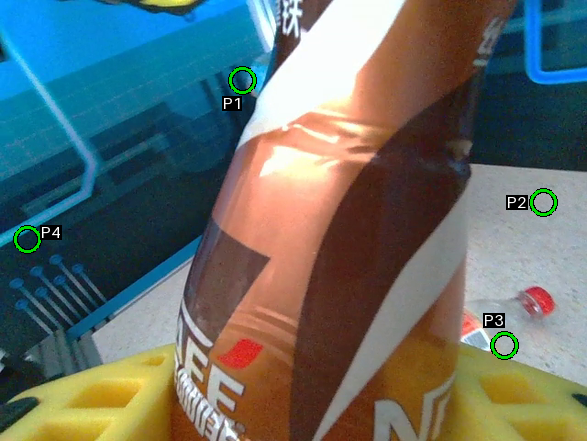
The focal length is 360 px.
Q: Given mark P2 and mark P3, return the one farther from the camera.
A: Mark P2
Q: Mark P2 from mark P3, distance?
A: About 26.8 cm
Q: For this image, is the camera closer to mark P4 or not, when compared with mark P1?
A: Yes
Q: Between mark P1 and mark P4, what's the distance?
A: About 56.0 cm
